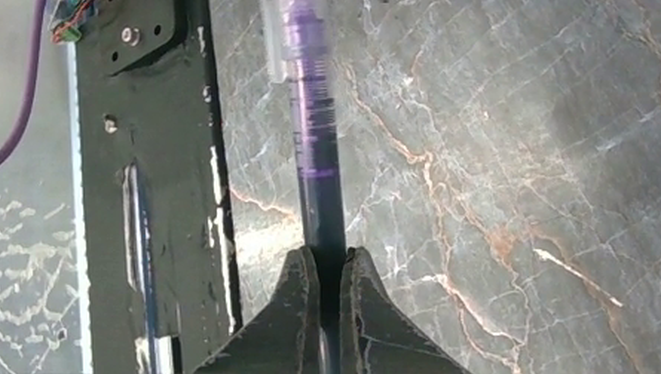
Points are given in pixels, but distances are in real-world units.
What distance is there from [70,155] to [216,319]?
166mm

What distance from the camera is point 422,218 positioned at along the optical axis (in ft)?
0.833

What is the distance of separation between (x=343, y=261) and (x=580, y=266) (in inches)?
4.57

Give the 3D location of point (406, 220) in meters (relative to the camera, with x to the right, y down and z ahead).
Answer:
(0.031, 0.013, 0.258)

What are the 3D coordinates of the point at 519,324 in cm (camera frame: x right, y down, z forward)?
(6.7, 4.9, 22.5)

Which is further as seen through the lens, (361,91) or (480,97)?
(361,91)

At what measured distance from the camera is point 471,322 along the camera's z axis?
0.236m

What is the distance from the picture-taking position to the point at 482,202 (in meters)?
0.239

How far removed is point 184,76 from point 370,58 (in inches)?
4.77

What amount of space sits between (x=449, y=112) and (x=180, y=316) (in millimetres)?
178

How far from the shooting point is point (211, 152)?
0.333m

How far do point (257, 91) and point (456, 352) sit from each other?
0.520 feet

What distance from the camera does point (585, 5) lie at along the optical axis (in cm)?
22.4

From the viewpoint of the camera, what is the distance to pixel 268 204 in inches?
12.05

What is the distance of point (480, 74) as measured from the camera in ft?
0.804

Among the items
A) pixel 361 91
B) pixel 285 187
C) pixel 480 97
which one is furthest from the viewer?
pixel 285 187

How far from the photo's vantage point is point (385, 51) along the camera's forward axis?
0.898ft

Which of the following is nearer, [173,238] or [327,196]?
[327,196]

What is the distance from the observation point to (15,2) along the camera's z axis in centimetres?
48.3

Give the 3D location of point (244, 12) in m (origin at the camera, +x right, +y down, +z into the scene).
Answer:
(-0.044, -0.090, 0.330)

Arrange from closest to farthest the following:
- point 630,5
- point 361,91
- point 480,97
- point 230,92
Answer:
point 630,5 < point 480,97 < point 361,91 < point 230,92

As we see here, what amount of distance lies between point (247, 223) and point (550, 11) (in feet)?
0.546

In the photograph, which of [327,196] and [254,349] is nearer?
[254,349]
